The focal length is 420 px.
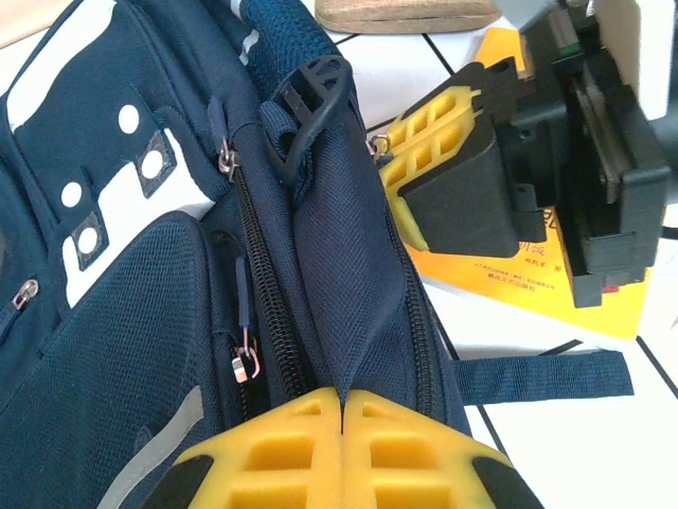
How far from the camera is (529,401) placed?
239 millimetres

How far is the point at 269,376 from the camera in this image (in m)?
0.11

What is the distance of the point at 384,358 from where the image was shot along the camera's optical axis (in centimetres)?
9.8

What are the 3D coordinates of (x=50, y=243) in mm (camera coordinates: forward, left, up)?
(232, 160, 8)

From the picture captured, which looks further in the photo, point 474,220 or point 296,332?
point 474,220

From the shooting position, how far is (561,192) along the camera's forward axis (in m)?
0.14

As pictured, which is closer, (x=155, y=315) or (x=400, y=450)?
(x=400, y=450)

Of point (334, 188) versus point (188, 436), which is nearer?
point (334, 188)

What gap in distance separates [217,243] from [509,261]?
0.598ft

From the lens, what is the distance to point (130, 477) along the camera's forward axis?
0.470 feet

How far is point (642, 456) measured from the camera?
22.0 centimetres

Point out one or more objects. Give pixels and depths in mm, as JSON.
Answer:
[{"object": "yellow book", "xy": [509, 281], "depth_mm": 251}]

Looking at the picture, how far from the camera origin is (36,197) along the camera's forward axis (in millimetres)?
239

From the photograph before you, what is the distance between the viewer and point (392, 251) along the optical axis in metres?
0.11

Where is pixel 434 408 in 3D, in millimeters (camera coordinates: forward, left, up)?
(96, -23, -35)

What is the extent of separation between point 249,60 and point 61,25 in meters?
0.16

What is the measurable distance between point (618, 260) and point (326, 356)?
9.9 cm

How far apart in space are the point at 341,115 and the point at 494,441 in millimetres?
207
